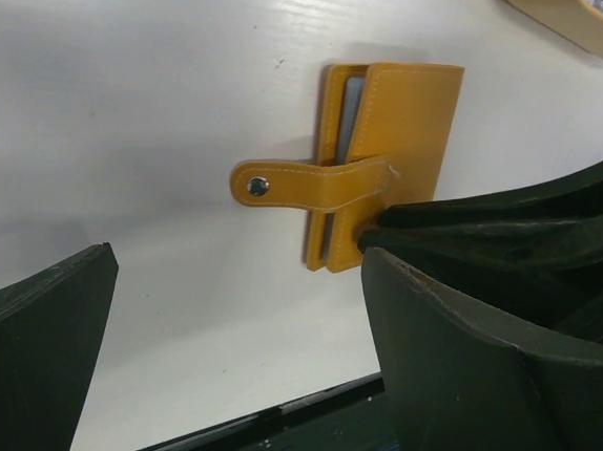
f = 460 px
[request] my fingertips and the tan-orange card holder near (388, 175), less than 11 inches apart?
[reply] yes
